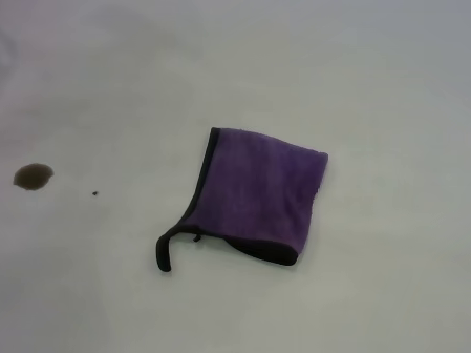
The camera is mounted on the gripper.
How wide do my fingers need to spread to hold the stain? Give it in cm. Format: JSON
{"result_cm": 3.0}
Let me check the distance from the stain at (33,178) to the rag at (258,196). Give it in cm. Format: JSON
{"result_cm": 20.4}
